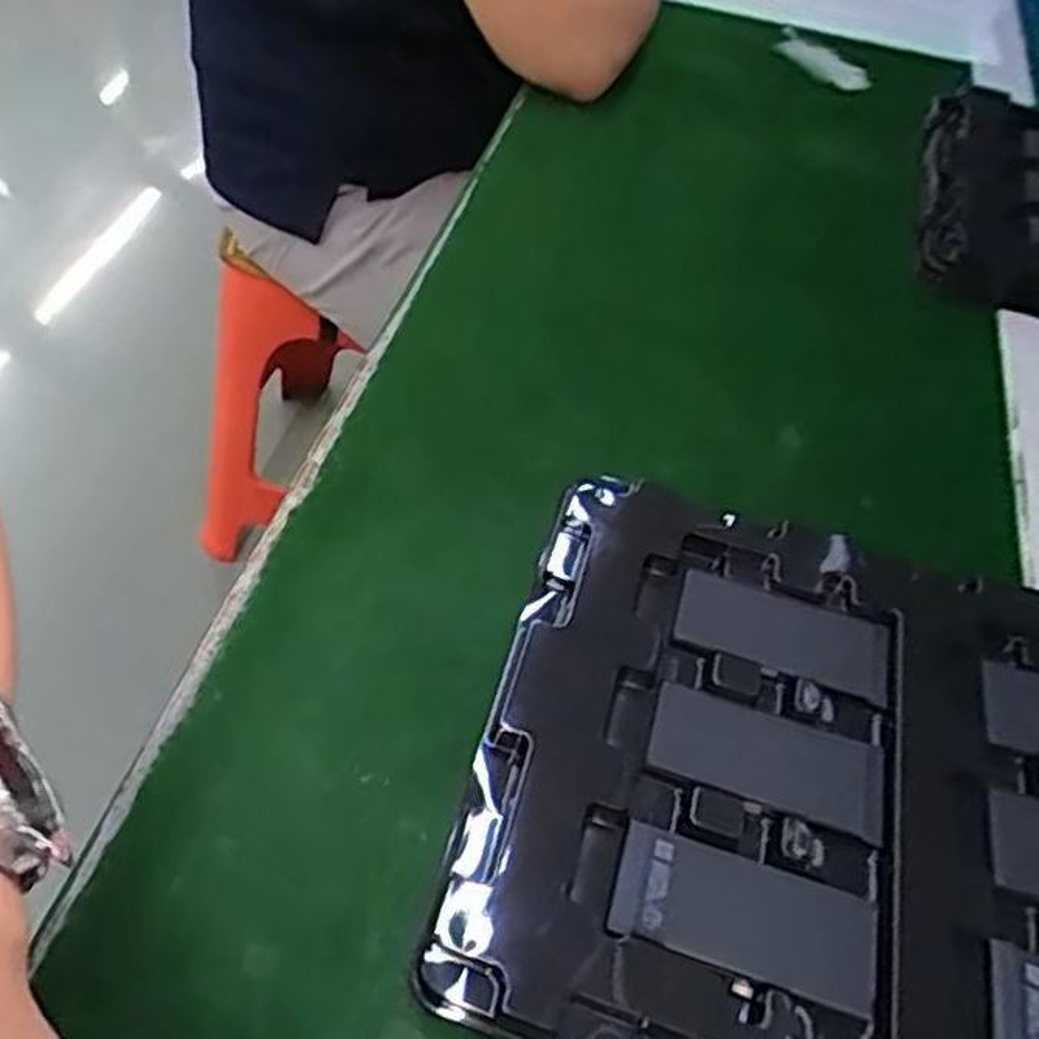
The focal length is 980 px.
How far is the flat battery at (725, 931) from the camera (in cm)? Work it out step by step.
Opposite edges: (616, 876), (876, 963)
Real size ≈ 8.3 cm
Size in pixels = √((876 - 616)² + (963 - 876)²) = 274 px
Distance from the camera = focal length × real size / size in pixels = 980 × 8.3 / 274 = 29.7 cm
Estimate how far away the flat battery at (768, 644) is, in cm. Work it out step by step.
Opposite edges: (680, 600), (888, 668)
Real size ≈ 8.2 cm
Size in pixels = √((888 - 680)² + (668 - 600)²) = 219 px
Distance from the camera = focal length × real size / size in pixels = 980 × 8.2 / 219 = 36.7 cm
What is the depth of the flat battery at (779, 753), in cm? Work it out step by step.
Opposite edges: (652, 720), (883, 799)
Real size ≈ 8.2 cm
Size in pixels = √((883 - 652)² + (799 - 720)²) = 244 px
Distance from the camera = focal length × real size / size in pixels = 980 × 8.2 / 244 = 32.9 cm
